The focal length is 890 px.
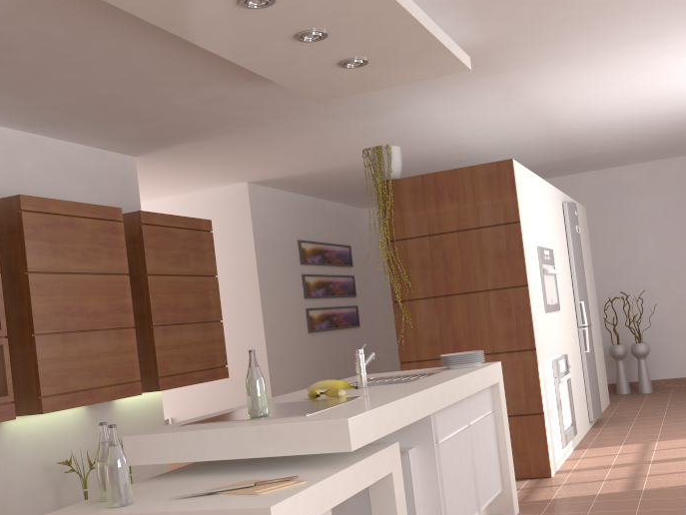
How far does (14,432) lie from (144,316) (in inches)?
45.2

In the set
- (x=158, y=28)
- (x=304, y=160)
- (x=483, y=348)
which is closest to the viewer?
(x=158, y=28)

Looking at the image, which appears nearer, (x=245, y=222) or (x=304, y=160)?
(x=304, y=160)

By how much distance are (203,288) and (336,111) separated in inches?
65.2

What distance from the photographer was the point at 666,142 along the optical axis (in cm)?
855

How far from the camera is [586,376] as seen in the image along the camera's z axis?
7.24 meters

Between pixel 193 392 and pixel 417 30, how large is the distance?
5.20 metres

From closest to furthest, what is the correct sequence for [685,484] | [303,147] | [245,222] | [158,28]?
[158,28], [685,484], [303,147], [245,222]

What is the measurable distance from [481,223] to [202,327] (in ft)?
7.19

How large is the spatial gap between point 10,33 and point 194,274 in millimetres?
2752

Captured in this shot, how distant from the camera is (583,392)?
7.13 metres

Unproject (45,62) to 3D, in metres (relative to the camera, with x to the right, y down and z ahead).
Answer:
(-1.42, -0.93, 4.34)

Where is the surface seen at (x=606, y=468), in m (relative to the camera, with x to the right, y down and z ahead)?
(1.66, 1.33, 5.45)

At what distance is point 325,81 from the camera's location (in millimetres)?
4664

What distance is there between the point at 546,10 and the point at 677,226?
19.4 feet

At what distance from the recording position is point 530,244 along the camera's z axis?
574cm

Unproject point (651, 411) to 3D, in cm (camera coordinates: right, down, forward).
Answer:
(277, 138, 779)

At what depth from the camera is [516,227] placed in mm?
5500

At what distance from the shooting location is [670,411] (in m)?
7.64

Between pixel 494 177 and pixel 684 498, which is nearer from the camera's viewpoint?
pixel 684 498

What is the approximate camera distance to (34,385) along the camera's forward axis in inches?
191

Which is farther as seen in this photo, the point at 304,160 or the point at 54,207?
the point at 304,160

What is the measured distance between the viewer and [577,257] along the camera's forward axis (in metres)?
7.42
